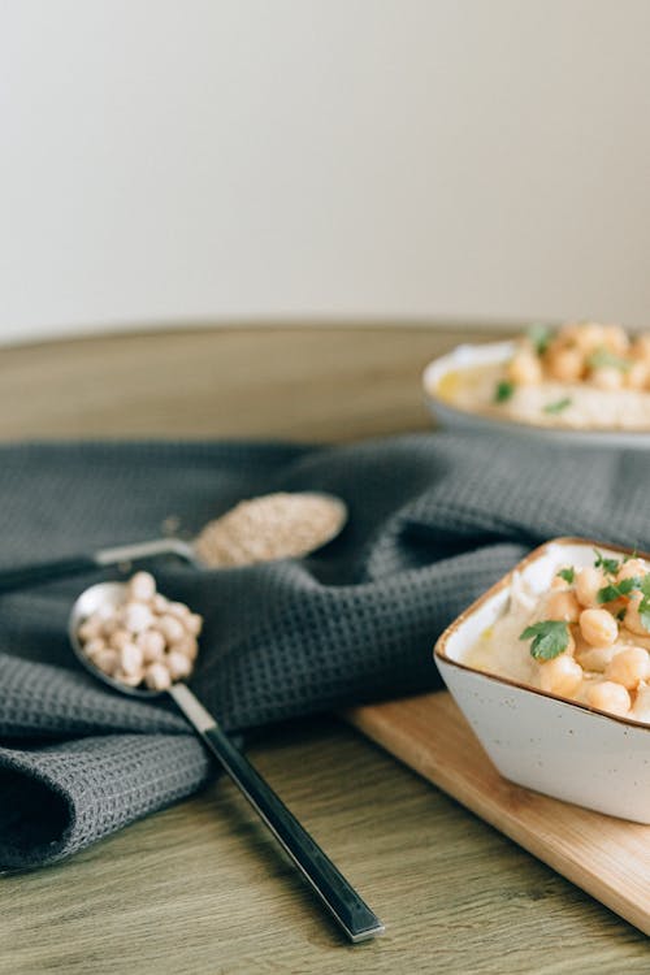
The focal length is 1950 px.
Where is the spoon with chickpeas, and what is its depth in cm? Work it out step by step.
Pixel: (161, 666)
Endpoints: (94, 585), (375, 936)
Apparent span = sqrt((375 - 94)**2 + (936 - 585)**2) = 450 px
Physical span ~ 16.5 cm
Depth = focal length * physical span / apparent span = 1950 * 16.5 / 450 = 71.5 cm
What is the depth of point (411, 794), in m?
0.661
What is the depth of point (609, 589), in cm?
64.0
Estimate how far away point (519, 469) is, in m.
0.793
